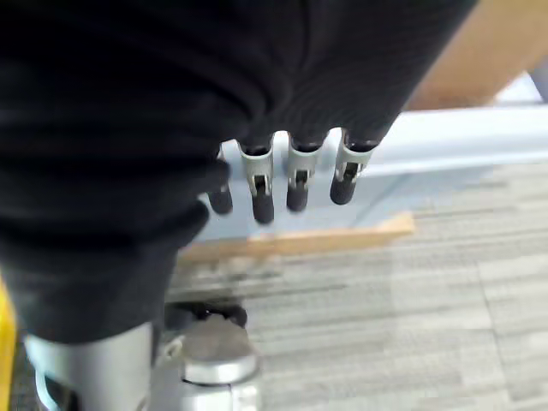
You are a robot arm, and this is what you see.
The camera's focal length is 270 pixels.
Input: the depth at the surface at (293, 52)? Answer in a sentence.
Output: I'd estimate 6.1 cm.
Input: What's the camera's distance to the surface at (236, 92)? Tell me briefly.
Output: Roughly 6.2 cm.
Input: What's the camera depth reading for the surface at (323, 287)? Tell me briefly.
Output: 63.8 cm, roughly.
